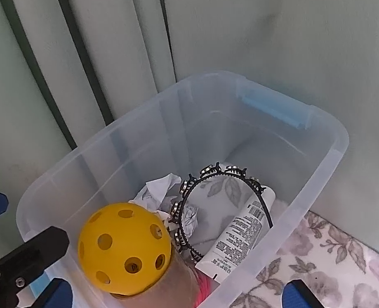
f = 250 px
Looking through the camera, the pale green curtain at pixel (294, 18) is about 23 cm away.
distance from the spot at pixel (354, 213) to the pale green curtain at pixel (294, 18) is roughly 32 cm
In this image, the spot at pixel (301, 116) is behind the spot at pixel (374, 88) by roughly 9 cm.
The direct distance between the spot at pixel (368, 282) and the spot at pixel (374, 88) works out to 40 cm.
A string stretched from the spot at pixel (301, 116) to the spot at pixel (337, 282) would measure 34 cm.
